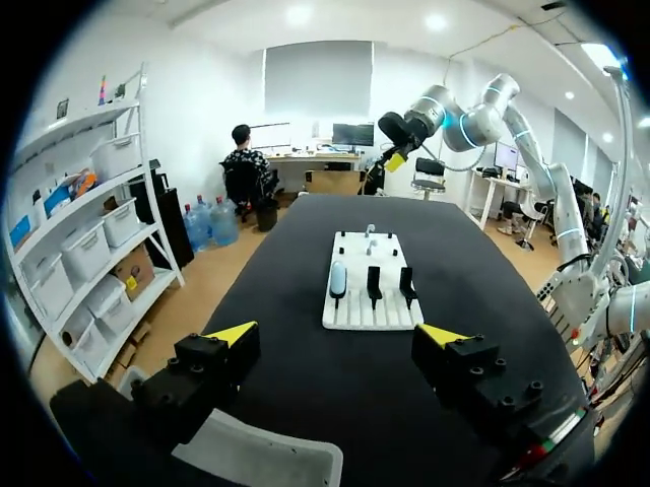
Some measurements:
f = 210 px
[request] Estimate depth: the case seen at (337,279). (in centimeters) Answer in JSON.
[reply] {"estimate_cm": 33.0}
[request] From this vantage point, how far off is the surface at (236,322) in centimeters? Answer in JSON.
[reply] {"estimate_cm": 30.6}
[request] Who's farther from the camera here, the surface at (233,172) or the surface at (395,327)? Answer in JSON.
[reply] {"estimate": "surface at (233,172)"}
